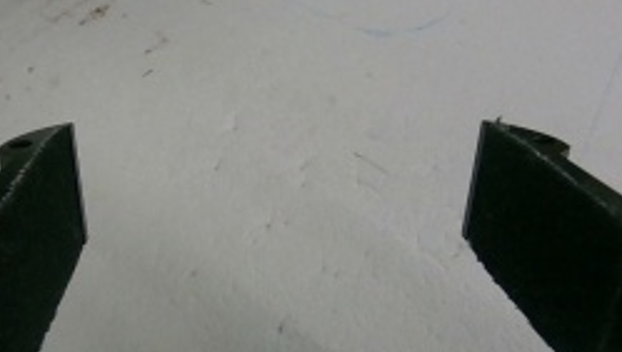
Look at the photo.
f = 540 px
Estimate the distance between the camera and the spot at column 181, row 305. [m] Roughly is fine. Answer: ~0.15 meters
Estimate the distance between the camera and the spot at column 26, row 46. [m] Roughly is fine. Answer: ~0.20 meters
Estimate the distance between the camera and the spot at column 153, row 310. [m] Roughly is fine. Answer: ~0.14 meters
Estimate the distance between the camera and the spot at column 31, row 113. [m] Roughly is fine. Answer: ~0.18 meters
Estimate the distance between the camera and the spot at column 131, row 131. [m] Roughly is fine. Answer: ~0.18 meters
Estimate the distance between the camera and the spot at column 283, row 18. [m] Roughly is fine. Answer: ~0.24 meters
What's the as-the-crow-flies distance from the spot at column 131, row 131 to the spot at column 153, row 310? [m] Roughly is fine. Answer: ~0.07 meters
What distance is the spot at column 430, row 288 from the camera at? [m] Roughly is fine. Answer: ~0.16 meters
